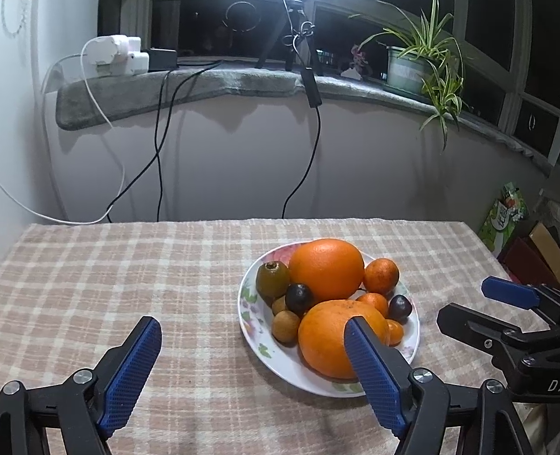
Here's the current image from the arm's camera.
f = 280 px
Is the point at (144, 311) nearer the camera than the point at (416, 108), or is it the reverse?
point at (144, 311)
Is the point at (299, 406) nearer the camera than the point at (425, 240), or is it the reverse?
point at (299, 406)
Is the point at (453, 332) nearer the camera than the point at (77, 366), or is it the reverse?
point at (453, 332)
